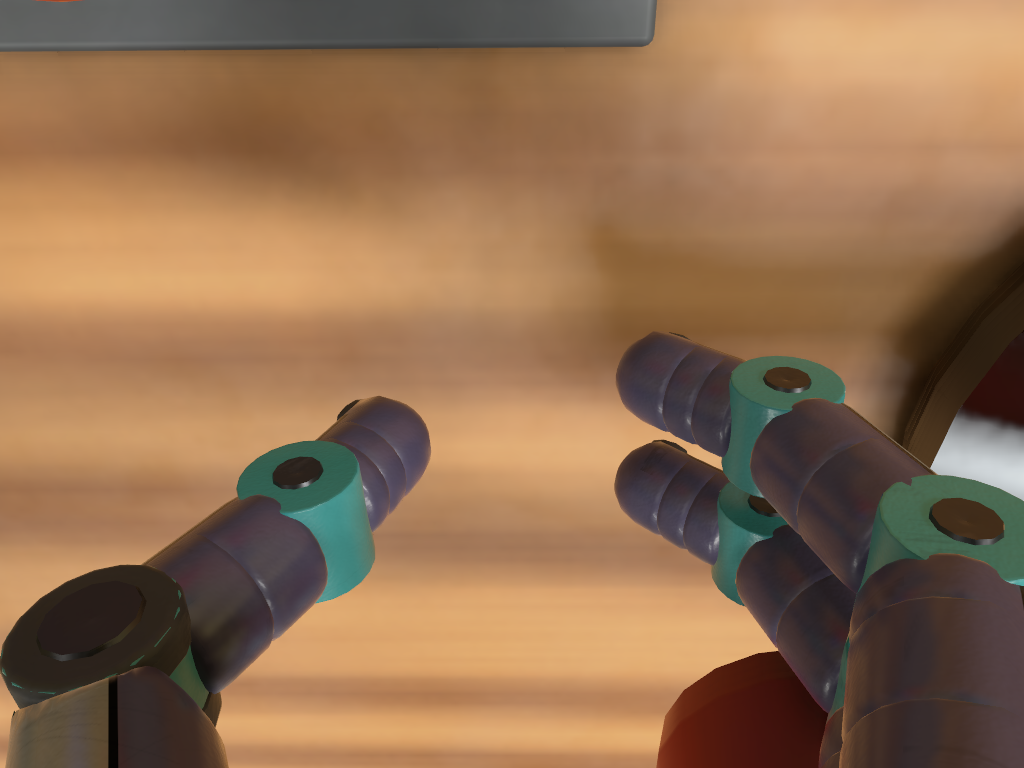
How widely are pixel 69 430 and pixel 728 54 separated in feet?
0.556

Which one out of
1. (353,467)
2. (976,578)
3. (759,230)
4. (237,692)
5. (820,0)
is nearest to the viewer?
(976,578)

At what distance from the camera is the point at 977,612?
0.200 ft

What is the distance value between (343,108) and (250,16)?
0.022m

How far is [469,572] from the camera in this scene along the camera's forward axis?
209 millimetres

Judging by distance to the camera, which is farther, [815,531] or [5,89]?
[5,89]

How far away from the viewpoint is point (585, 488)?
19.4 cm

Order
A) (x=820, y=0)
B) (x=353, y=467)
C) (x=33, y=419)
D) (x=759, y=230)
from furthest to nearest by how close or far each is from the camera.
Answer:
(x=33, y=419)
(x=759, y=230)
(x=820, y=0)
(x=353, y=467)

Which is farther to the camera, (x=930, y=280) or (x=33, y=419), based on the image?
(x=33, y=419)

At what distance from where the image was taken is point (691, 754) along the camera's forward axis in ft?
0.331

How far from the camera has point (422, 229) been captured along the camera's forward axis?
0.159 meters

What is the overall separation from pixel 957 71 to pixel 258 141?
0.133 meters

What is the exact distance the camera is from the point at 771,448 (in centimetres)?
8.9

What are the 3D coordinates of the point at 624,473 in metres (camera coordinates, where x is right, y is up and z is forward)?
(0.017, -0.014, 0.117)

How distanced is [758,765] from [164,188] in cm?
14.5

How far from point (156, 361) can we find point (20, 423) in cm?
4.1

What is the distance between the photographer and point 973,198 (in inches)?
6.09

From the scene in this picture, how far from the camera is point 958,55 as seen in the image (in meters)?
0.141

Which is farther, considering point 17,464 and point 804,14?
point 17,464

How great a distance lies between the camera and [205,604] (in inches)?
3.23

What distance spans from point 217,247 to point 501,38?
0.239 ft

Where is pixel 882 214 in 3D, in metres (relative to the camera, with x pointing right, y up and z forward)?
(0.076, 0.035, 0.157)

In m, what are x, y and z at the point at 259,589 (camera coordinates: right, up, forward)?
(-0.029, -0.023, 0.087)
